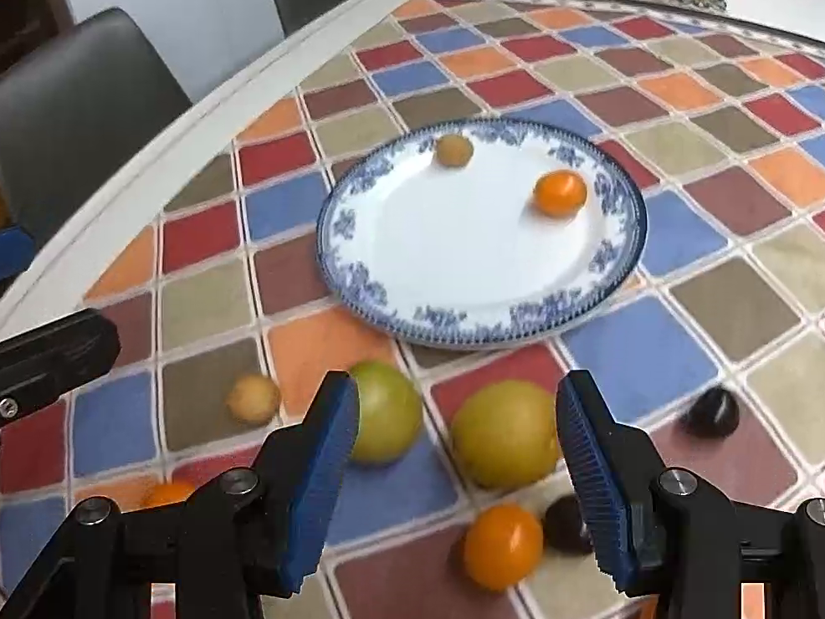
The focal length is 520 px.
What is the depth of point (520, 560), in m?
0.173
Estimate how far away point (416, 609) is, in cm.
18.1
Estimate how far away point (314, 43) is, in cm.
62.6
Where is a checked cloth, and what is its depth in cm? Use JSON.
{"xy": [786, 187], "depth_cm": 34.8}
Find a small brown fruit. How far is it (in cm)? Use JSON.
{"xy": [454, 150], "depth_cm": 37.9}
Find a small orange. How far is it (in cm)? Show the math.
Location: (560, 194)
Edges: (530, 195), (587, 195)
Apparent size = 587 − 530 = 57 px
Physical size ≈ 3.7 cm
Depth = focal length × physical size ÷ apparent size = 520 × 3.7 ÷ 57 = 33.8 cm
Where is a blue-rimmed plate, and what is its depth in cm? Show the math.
Location: (366, 256)
Edges: (316, 233), (648, 233)
Apparent size = 648 − 316 = 332 px
Physical size ≈ 21.4 cm
Depth = focal length × physical size ÷ apparent size = 520 × 21.4 ÷ 332 = 33.5 cm
